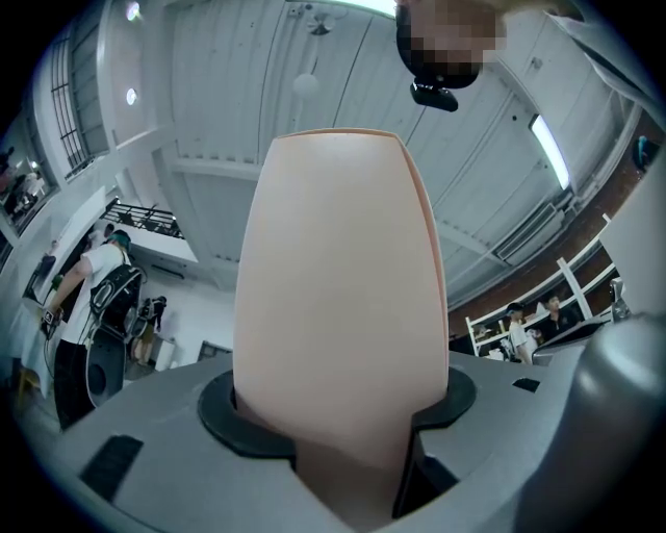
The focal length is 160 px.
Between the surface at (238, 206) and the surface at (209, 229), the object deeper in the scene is the surface at (209, 229).
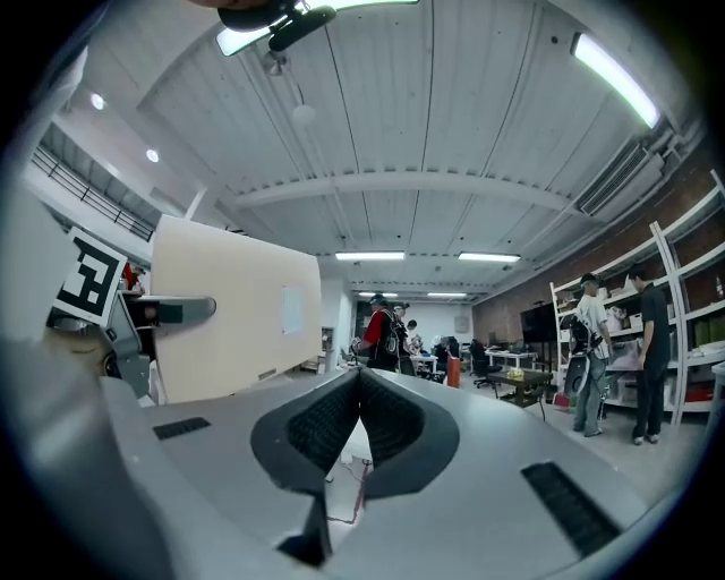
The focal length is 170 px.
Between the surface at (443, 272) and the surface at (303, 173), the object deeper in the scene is the surface at (443, 272).
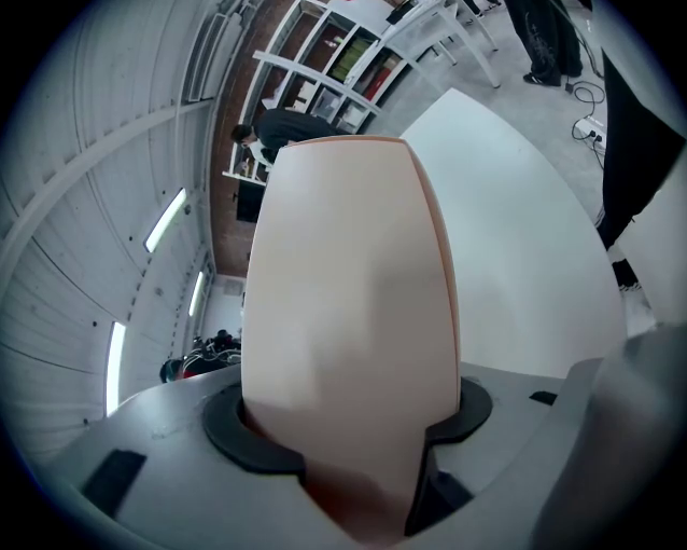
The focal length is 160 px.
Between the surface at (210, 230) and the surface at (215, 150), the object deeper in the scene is the surface at (210, 230).
